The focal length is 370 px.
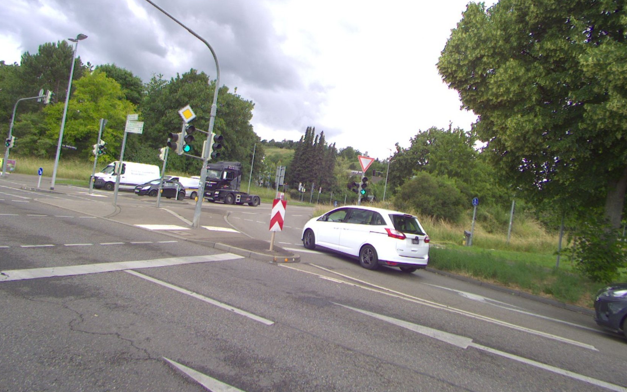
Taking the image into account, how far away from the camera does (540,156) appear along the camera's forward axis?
11.4 meters

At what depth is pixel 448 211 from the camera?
26225 mm

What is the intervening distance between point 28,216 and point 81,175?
3169cm

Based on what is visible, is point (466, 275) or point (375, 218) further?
point (466, 275)

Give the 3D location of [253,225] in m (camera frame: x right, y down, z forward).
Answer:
(-2.82, 1.32, 17.54)

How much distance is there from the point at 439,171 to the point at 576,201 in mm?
23447

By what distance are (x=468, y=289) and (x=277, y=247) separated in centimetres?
496

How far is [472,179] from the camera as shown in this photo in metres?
32.9

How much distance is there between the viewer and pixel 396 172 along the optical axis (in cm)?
4471

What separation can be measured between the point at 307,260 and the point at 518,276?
603 cm

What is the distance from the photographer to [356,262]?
37.0 ft

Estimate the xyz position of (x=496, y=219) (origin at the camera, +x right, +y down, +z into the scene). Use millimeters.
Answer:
(13733, 1714, 28673)

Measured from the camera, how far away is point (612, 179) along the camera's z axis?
1029cm

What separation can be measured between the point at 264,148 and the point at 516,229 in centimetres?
5210

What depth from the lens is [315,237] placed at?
1200 centimetres

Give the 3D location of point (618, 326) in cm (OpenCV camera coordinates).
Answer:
(498, 205, 630)

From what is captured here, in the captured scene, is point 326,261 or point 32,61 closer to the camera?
point 326,261

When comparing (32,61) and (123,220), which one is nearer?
(123,220)

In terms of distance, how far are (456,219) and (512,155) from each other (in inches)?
614

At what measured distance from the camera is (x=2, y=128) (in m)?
52.1

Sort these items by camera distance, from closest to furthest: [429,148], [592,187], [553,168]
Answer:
[592,187] < [553,168] < [429,148]

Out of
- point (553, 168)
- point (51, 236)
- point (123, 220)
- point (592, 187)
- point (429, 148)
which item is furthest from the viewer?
point (429, 148)

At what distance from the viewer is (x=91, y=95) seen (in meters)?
47.4
